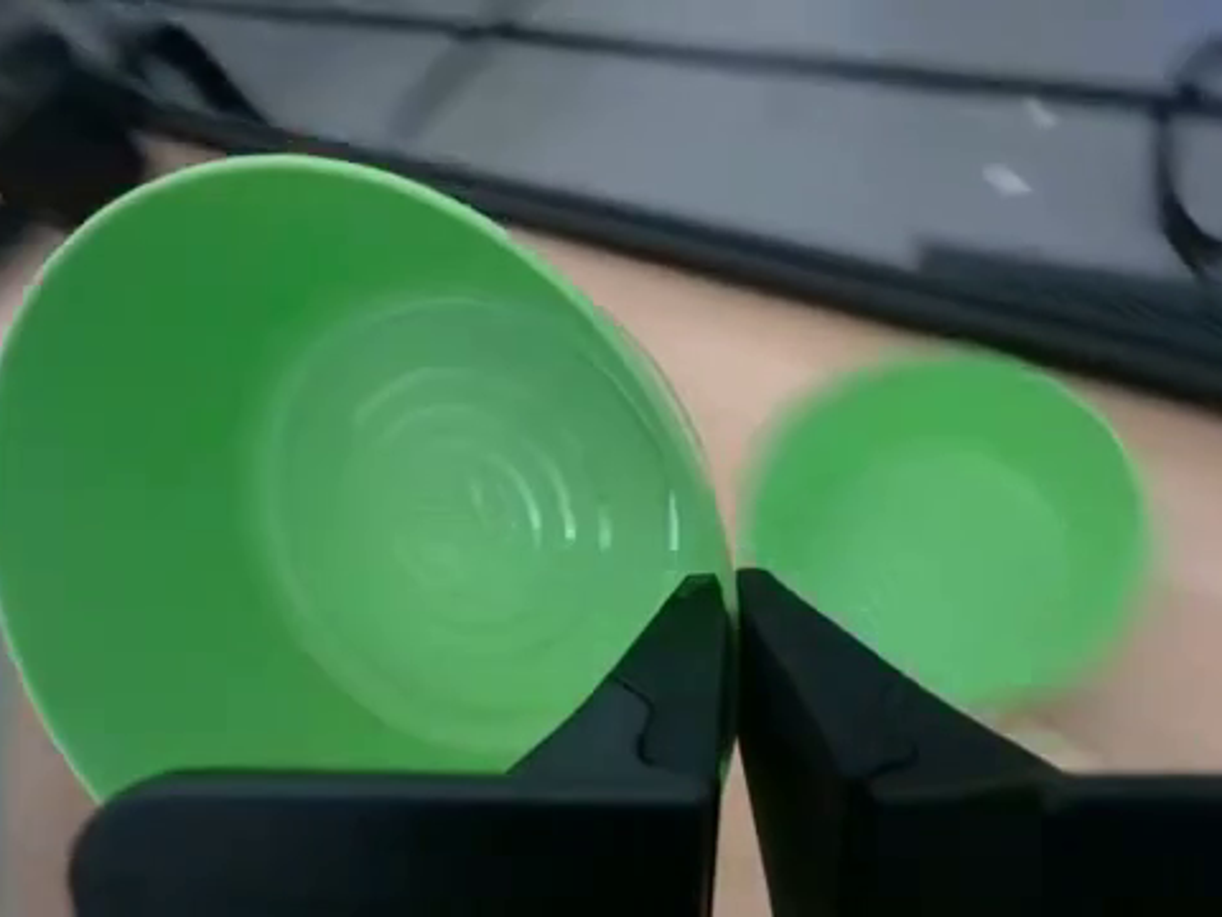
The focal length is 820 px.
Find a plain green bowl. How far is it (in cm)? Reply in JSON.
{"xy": [948, 523], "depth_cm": 29.0}
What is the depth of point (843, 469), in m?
0.298
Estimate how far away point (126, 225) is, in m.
0.117
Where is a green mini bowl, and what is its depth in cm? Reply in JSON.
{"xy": [355, 518], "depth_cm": 15.1}
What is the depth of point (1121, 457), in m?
0.260
